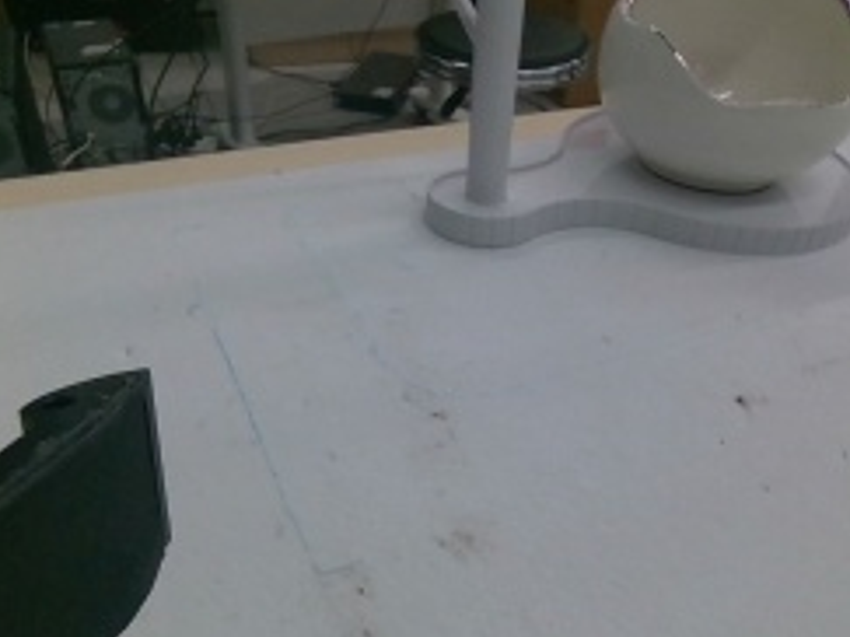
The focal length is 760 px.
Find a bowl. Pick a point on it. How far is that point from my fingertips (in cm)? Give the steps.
Where the fingertips would meet: pixel (512, 411), depth ~ 11.4 cm
Bowl: pixel (743, 54), depth ~ 42.3 cm
Ahead = object depth - fingertip depth = 42.3 - 11.4 = 30.9 cm
Right of the fingertips ~ 15.5 cm
Down from the fingertips ~ -17.9 cm
Total distance = sqrt(ahead**2 + right**2 + down**2) = sqrt(30.9**2 + 15.5**2 + (-17.9)**2) = 38.9 cm
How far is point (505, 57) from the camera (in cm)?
32.9
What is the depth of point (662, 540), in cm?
23.1
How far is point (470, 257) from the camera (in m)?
0.35
